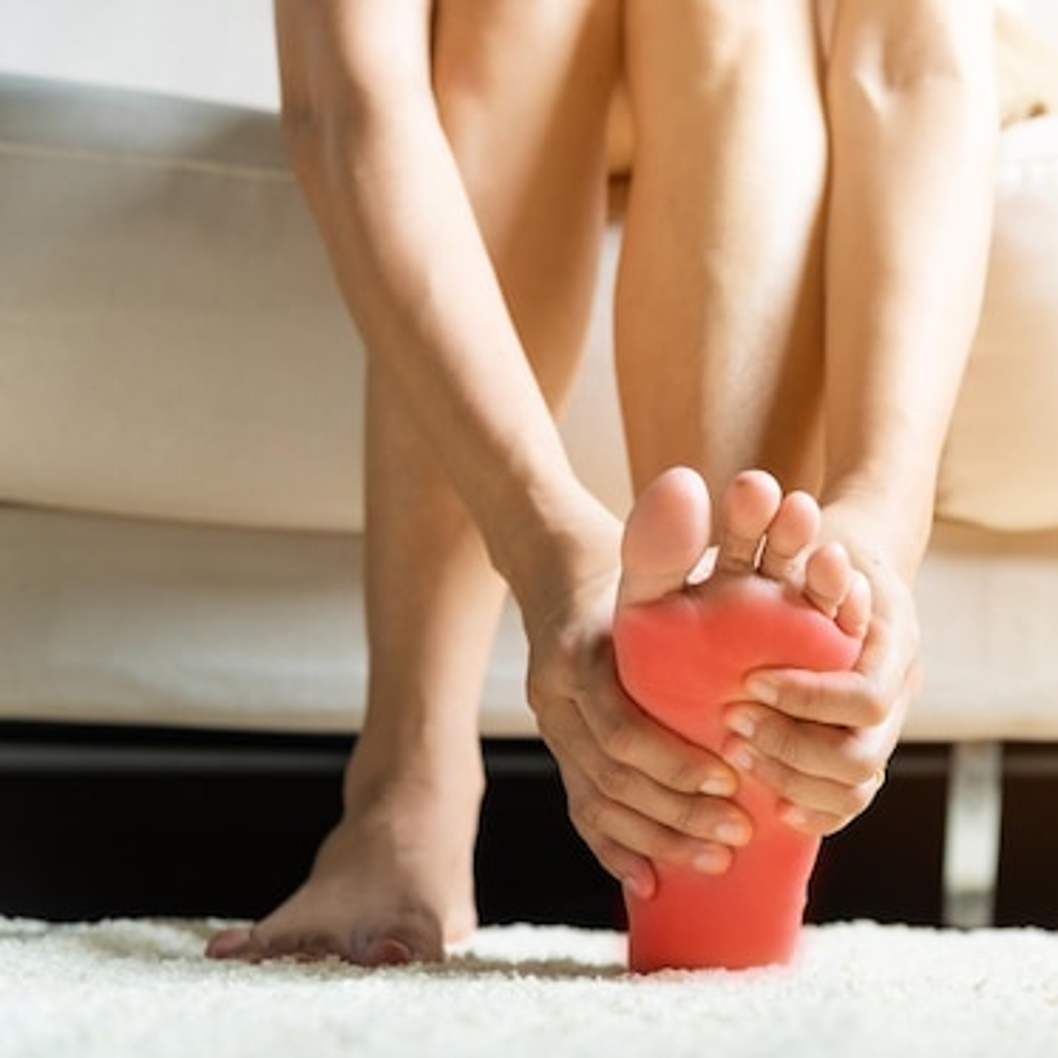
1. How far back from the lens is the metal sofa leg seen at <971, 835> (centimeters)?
166 cm
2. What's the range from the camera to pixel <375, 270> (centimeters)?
131 cm
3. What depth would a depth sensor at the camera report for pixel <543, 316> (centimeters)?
147 cm
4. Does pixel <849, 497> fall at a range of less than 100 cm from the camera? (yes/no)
No
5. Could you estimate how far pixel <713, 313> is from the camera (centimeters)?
135 cm
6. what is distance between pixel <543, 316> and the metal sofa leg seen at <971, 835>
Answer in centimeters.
38 cm
